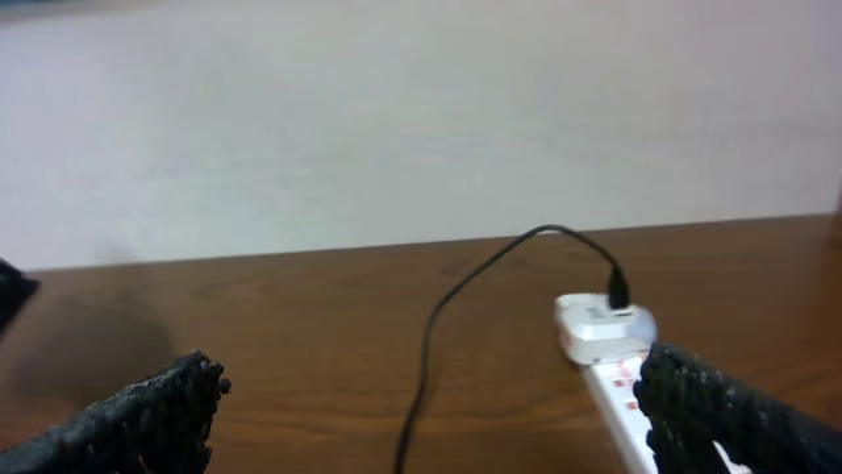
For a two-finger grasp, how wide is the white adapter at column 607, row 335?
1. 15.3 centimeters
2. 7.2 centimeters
2.
